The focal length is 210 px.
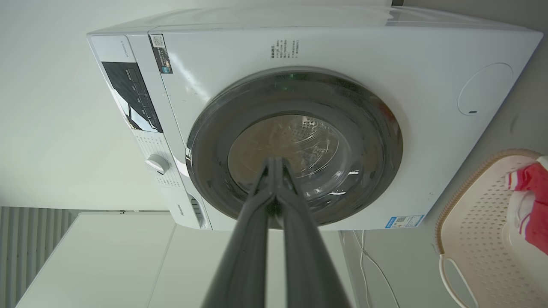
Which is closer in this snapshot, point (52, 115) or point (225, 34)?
point (225, 34)

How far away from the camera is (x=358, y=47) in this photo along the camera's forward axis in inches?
14.19

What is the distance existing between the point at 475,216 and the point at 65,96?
167.3cm

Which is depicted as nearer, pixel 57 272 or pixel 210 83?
pixel 210 83

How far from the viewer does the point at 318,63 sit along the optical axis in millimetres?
376

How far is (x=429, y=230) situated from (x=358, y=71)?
0.647 metres

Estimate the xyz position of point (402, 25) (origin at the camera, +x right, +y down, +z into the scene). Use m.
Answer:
(0.218, -0.212, 0.346)

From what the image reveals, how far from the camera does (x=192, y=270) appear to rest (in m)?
1.161

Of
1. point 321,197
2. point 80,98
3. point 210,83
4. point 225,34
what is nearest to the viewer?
point 225,34

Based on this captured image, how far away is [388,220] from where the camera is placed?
69.1cm

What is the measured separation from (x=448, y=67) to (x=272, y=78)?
1.088ft

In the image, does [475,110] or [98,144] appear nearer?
[475,110]

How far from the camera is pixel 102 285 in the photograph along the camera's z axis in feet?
3.651

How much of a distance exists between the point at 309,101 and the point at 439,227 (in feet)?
1.363

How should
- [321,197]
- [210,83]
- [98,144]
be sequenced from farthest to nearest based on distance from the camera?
[98,144] → [321,197] → [210,83]

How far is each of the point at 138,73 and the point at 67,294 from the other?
1426 millimetres

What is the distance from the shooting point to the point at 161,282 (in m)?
1.113

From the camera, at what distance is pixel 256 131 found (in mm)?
519

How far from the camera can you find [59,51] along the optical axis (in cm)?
91.8

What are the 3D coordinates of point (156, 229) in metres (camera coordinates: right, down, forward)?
(-0.767, 0.517, 1.407)

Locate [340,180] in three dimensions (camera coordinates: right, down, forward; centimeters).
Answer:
(18.6, 7.5, 57.8)

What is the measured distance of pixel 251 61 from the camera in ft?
1.228

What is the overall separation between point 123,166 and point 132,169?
0.055 meters
